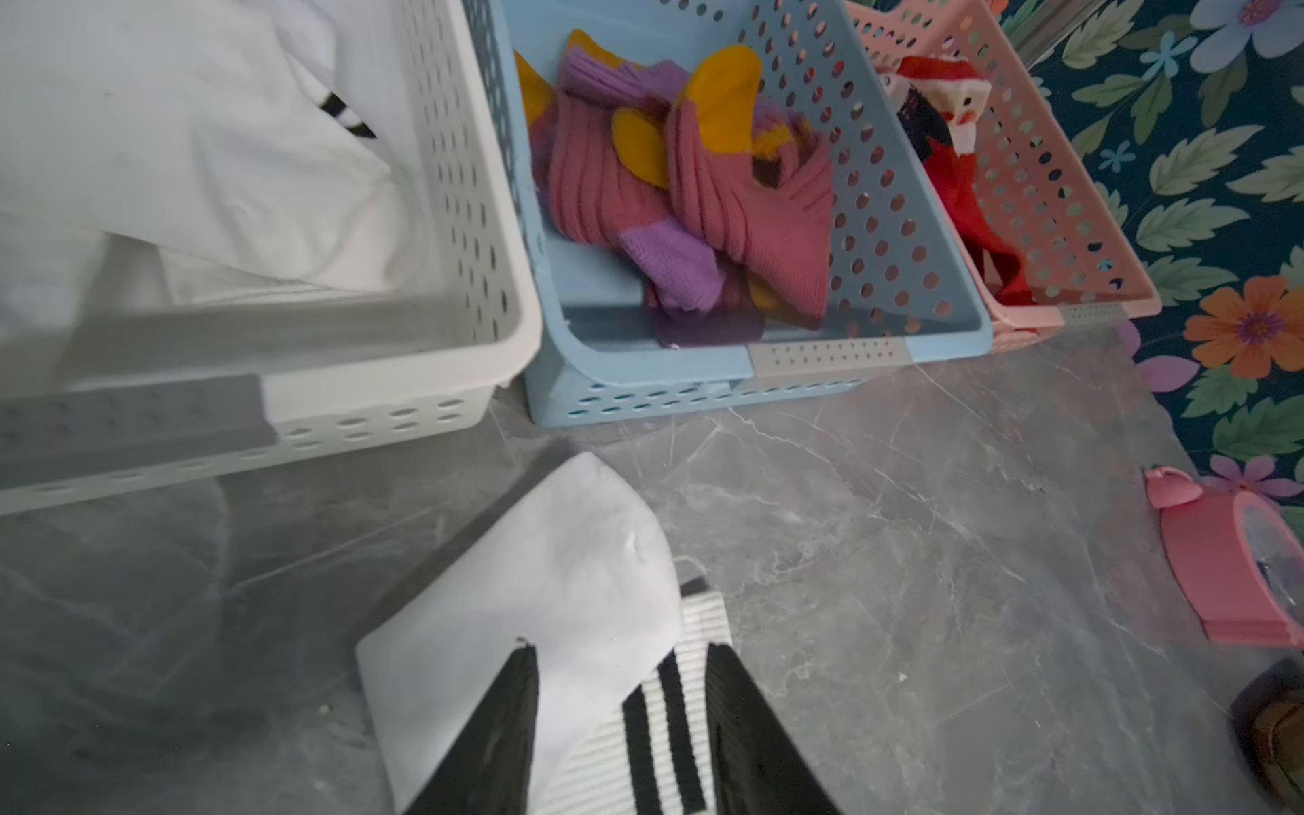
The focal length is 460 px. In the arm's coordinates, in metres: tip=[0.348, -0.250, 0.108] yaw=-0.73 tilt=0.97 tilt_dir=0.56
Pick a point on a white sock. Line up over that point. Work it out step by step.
White sock: at (549, 578)
Spot straight below the gripper: (539, 656)
Offset right in the picture ≈ 0.001 m
Offset up in the picture ≈ 0.025 m
Picture right, in the arm's axes = (cos(yaw), sin(yaw)) = (cos(-0.73), sin(-0.73)) = (0.745, -0.667)
Picture up, in the arm's axes = (-sin(yaw), cos(yaw)) = (0.667, 0.745)
Move = offset right × picture right + offset up × picture up = 0.001 × (0.745, -0.667) + 0.025 × (0.667, 0.745) = (0.017, 0.018) m
New position = tip + move = (0.348, -0.250) + (0.017, 0.018) = (0.365, -0.232) m
Distance to move = √(0.017² + 0.018²) = 0.025 m
Already lined up (within 0.02 m)? 0.025 ≥ 0.02, so no
